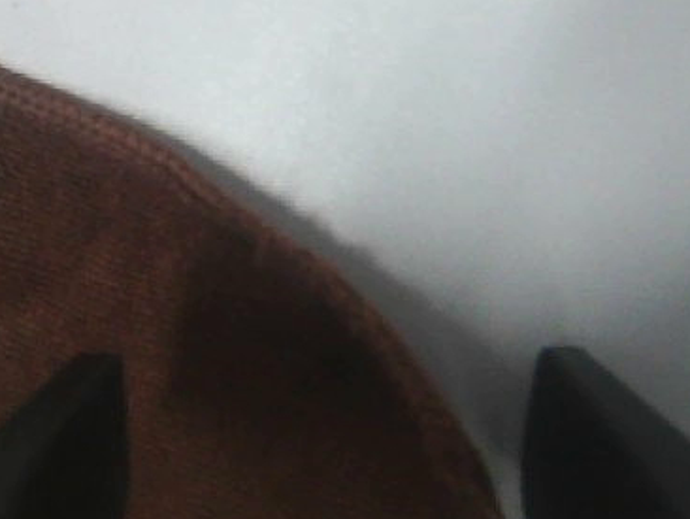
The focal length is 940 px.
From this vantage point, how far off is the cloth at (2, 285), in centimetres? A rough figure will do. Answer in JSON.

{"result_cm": 15}

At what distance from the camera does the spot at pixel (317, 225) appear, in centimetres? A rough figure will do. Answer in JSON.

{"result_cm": 14}

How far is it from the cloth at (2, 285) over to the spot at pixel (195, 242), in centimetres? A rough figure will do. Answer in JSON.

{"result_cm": 3}

